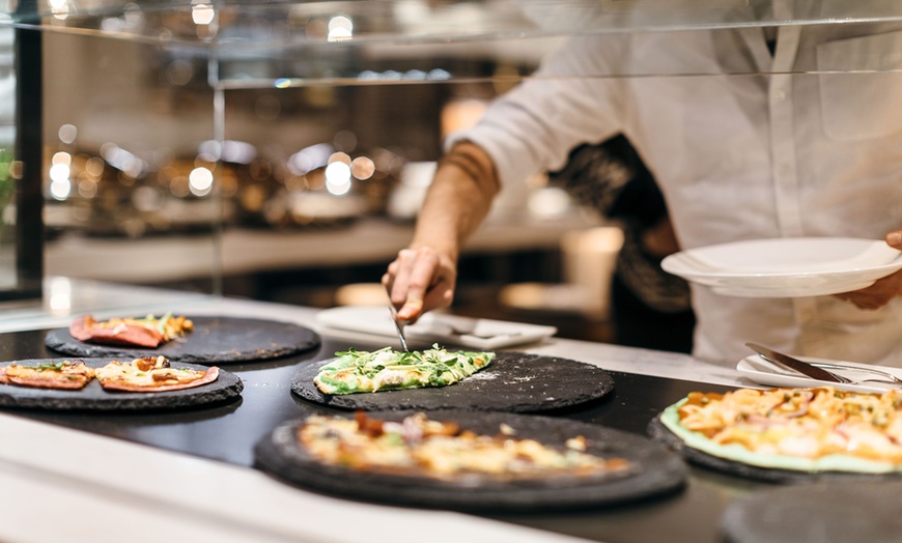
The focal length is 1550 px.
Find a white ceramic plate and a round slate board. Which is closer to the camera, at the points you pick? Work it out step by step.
White ceramic plate: pixel (428, 329), depth ~ 167.4 cm
Round slate board: pixel (487, 488), depth ~ 107.5 cm
Compare the depths: 107.5 < 167.4
Answer: round slate board
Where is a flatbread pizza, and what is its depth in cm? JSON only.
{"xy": [443, 449], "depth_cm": 113.7}
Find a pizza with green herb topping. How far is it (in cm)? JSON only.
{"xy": [396, 370], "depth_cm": 137.3}
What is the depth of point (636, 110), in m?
1.909
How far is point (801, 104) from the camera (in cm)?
168.9
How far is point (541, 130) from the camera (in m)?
1.918
